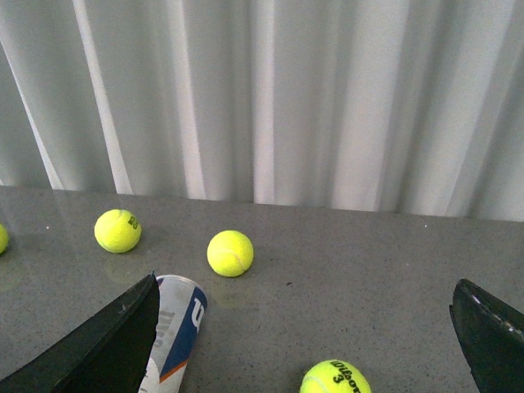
**What is the separation between the fingertips and the can at (183, 303)? Tell me briefly.**
My estimate: 322 mm.

